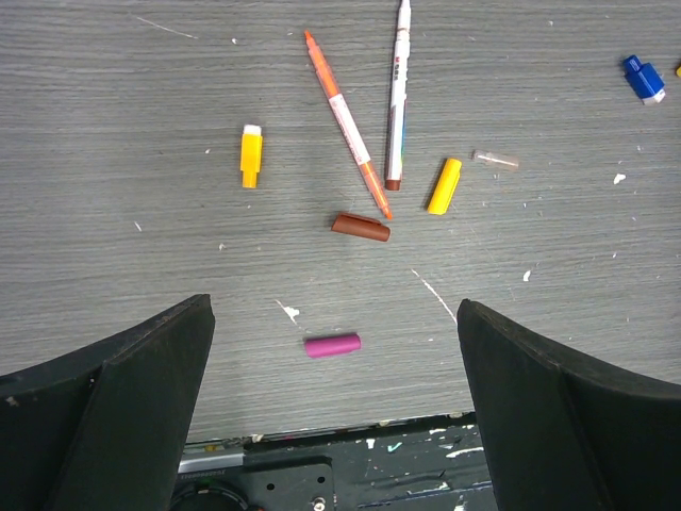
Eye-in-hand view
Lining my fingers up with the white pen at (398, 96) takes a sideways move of 4.1cm right.
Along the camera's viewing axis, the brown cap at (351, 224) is 29.3cm out.
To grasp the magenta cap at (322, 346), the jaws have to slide left.
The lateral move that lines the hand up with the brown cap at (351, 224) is 0.9cm right.
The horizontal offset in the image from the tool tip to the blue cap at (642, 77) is 22.4cm right.
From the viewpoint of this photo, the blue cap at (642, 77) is 30.4cm away.
